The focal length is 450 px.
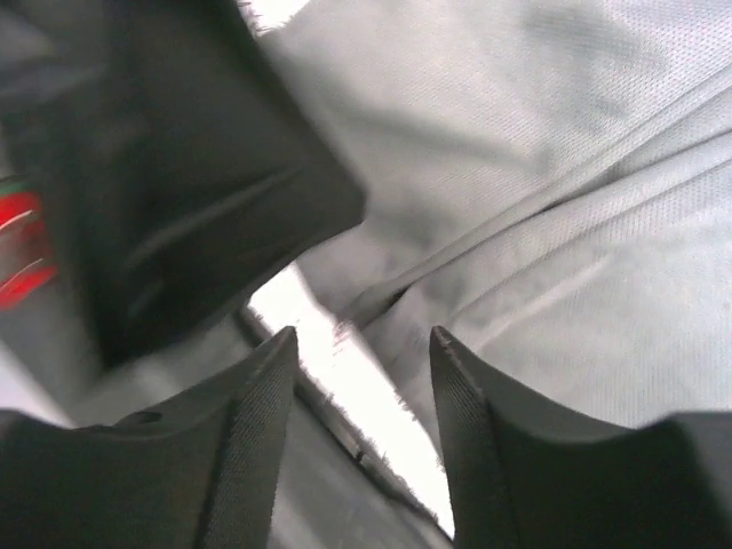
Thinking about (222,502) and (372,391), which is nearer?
(222,502)

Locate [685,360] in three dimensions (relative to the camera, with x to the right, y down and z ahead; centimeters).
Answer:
(12.0, 3.1, 16.7)

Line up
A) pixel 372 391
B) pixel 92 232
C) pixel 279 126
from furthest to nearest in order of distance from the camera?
pixel 372 391, pixel 279 126, pixel 92 232

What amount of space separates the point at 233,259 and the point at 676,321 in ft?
0.525

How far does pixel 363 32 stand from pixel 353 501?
206mm

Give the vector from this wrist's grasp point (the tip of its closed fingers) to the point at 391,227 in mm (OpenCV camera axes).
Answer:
(12, -40, 34)

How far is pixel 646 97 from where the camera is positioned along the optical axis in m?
0.152

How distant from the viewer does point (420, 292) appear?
0.186m

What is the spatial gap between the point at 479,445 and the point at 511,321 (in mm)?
107

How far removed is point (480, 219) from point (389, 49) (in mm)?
73

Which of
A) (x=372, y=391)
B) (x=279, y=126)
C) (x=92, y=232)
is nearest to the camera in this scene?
(x=92, y=232)

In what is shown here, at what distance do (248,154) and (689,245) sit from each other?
0.511ft

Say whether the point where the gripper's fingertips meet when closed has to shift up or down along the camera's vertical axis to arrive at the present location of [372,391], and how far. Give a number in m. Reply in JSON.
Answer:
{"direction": "down", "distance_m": 0.031}

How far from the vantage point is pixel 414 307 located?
0.188 metres

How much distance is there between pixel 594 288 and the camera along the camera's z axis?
17.0cm

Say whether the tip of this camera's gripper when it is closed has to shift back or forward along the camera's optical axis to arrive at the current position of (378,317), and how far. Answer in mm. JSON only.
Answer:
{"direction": "forward", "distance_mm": 43}

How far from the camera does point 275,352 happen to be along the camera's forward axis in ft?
0.382

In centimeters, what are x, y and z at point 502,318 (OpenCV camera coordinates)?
(5.5, 1.6, 18.0)

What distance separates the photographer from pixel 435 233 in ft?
0.588

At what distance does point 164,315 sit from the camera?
0.087 meters

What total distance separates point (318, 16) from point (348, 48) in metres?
0.017

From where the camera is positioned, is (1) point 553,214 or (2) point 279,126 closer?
(2) point 279,126

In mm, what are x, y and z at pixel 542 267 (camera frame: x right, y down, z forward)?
(68, -5, 172)

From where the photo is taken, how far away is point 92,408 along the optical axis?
0.791 feet

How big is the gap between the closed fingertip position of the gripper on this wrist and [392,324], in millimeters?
44

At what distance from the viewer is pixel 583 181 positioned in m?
0.163

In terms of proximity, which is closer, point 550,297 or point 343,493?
point 550,297
